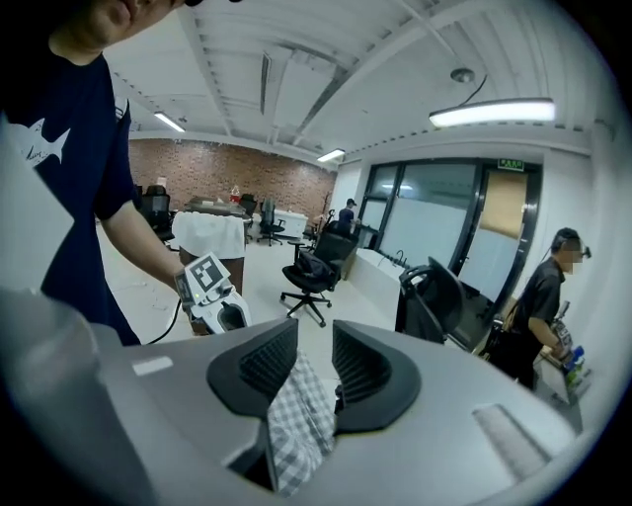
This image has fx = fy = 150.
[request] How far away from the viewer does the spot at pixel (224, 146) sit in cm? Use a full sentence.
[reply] Along the camera's viewing axis, the spot at pixel (224, 146) is 330 centimetres out.
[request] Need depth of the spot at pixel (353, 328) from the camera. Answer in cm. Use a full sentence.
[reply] The distance from the camera to the spot at pixel (353, 328) is 9 centimetres.
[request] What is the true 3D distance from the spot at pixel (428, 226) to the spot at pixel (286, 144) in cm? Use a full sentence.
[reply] The distance of the spot at pixel (428, 226) from the spot at pixel (286, 144) is about 388 centimetres.
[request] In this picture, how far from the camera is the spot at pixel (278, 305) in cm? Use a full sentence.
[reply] Measured from the camera, the spot at pixel (278, 305) is 171 centimetres away.
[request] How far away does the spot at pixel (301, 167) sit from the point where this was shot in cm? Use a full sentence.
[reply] The camera is separated from the spot at pixel (301, 167) by 425 centimetres.
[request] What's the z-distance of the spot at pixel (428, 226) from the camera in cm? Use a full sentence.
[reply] Looking through the camera, the spot at pixel (428, 226) is about 220 centimetres away.
